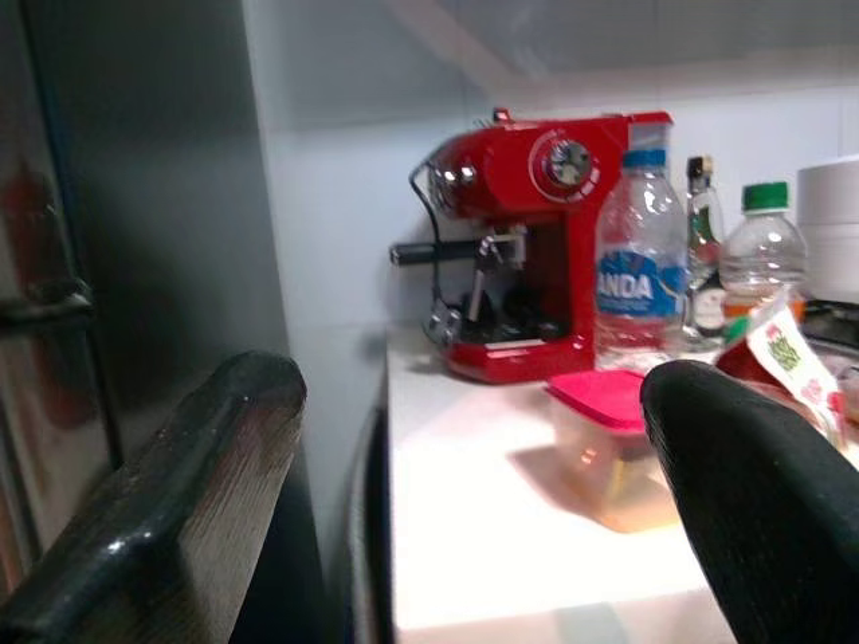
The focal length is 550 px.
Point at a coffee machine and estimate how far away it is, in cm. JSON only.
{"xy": [532, 180], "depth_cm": 55.9}
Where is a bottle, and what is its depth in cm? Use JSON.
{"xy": [642, 235], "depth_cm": 37.2}
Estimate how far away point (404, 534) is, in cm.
31.2
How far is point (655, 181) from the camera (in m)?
0.376
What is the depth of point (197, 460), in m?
0.063
